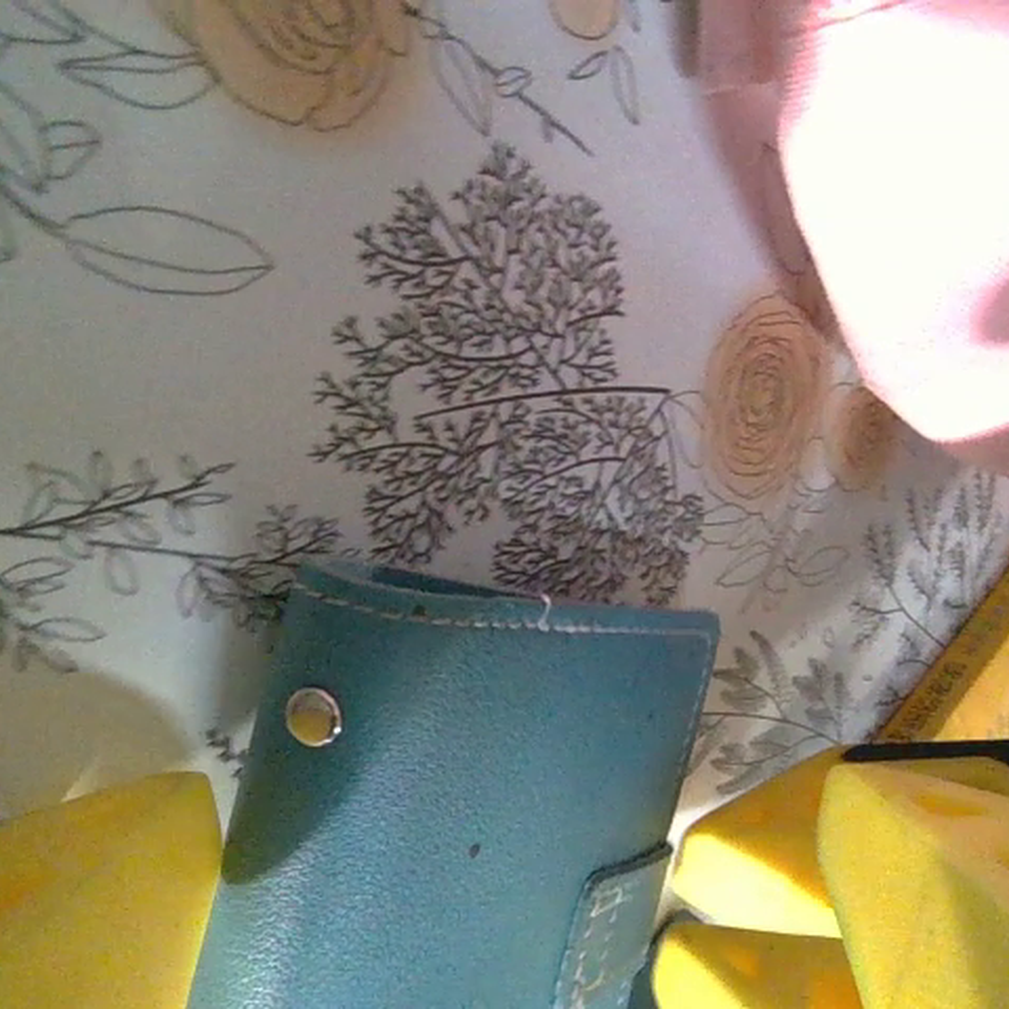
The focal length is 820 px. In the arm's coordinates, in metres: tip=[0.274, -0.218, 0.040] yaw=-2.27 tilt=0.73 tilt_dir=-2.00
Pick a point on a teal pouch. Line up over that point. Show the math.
Teal pouch: at (463, 776)
Spot straight below the gripper: (476, 773)
Gap right in the picture ≈ -0.001 m
Gap up in the picture ≈ 0.000 m
Picture right, in the arm's axes = (cos(yaw), sin(yaw)) = (cos(-2.27), sin(-2.27)) = (-0.644, -0.765)
Picture up, in the arm's axes = (-sin(yaw), cos(yaw)) = (0.765, -0.644)
Move = gap right × picture right + gap up × picture up = -0.001 × (-0.644, -0.765) + 0.000 × (0.765, -0.644) = (0.001, 0.001) m
New position = tip + move = (0.274, -0.218) + (0.001, 0.001) = (0.275, -0.217) m
Length of the move = √(0.001² + 0.001²) = 0.001 m
Lined up to begin with (within 0.02 m)? 0.001 < 0.02, so yes
